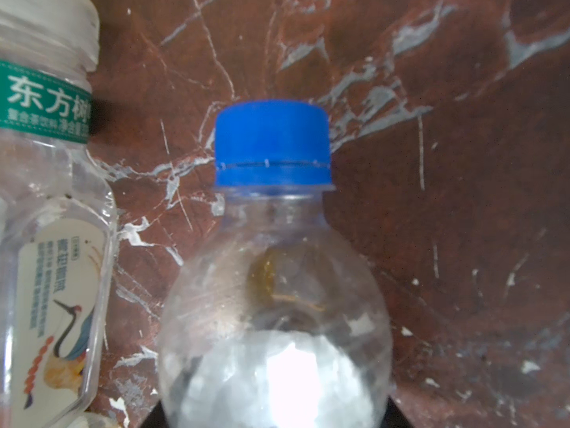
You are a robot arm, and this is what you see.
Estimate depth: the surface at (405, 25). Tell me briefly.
Maybe 8.3 cm.
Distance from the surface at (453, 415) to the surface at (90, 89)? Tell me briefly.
Close to 17.9 cm.
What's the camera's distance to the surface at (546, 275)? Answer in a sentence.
It's roughly 8.5 cm from the lens.
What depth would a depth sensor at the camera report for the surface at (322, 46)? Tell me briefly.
Roughly 9.0 cm.
